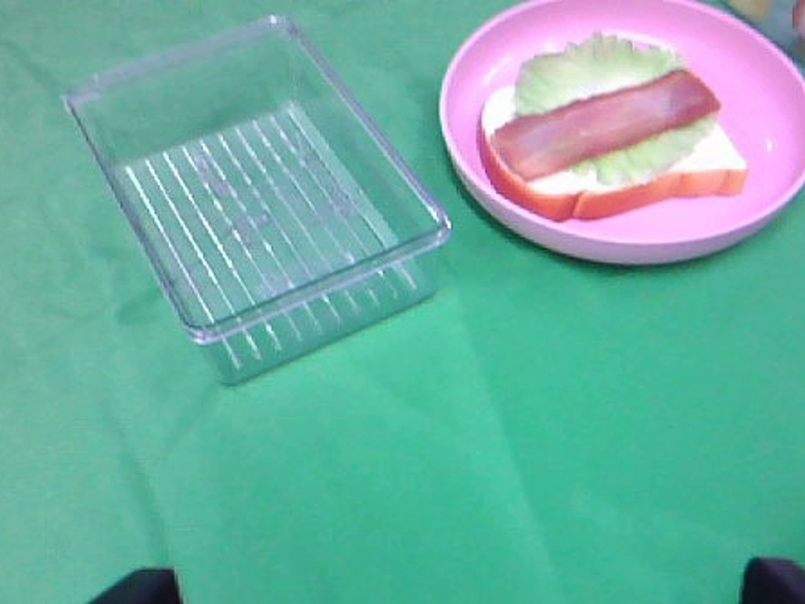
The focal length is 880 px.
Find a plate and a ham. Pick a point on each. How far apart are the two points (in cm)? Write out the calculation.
Plate: at (771, 117), depth ≈ 51.8 cm
Ham: at (536, 144), depth ≈ 48.0 cm
Difference in the image plane ≈ 14.2 cm
Depth difference = 51.8 - 48.0 = 3.8 cm
Distance = √(difference in the image plane² + depth difference²) = √(14.2² + 3.8²) = 14.7 cm
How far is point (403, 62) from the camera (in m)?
0.57
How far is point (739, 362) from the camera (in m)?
0.44
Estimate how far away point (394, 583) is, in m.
0.38
